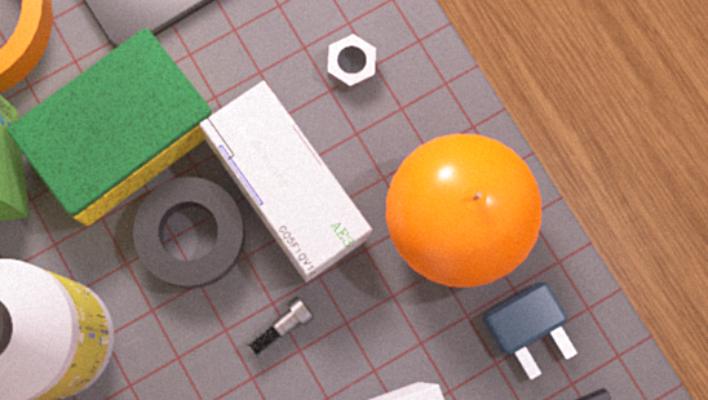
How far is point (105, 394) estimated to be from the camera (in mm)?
511

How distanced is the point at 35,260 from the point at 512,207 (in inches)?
10.16

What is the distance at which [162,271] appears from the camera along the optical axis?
0.506 meters

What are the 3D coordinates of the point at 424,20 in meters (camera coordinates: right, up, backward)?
(0.040, 0.104, -0.558)

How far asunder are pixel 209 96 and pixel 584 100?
0.816m

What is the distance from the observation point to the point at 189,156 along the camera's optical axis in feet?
1.760

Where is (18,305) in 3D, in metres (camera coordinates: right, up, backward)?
(-0.142, -0.045, -0.400)

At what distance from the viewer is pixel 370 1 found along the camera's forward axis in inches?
21.96

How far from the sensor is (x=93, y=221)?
52.3cm

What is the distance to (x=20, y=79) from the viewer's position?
0.536 metres

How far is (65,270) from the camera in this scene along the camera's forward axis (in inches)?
20.53

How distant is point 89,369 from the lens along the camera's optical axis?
0.477m
